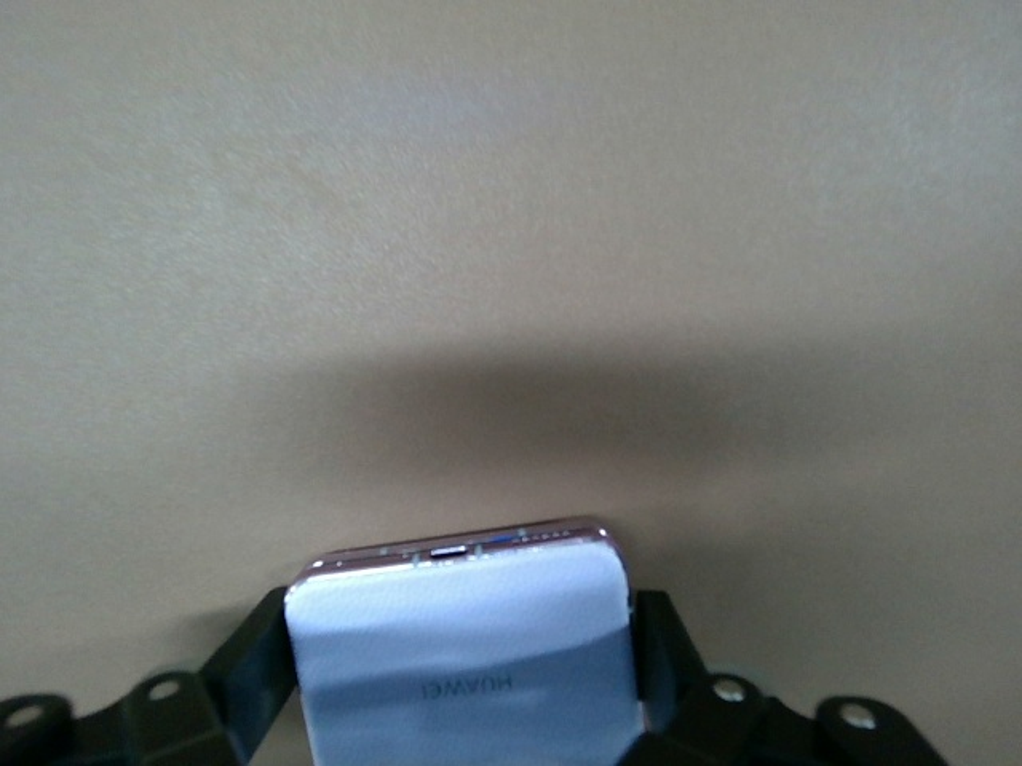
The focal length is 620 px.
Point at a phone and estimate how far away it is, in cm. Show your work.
Position in the image: (473, 647)
Edge pixels: (298, 671), (630, 638)
Span in pixels = √((630 - 298)² + (671 - 638)²) = 334 px
Real span ≈ 7.2 cm
Depth = focal length · real span / span in pixels = 620 · 7.2 / 334 = 13.4 cm
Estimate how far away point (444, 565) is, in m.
0.132
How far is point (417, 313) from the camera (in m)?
0.141
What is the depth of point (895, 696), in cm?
15.9
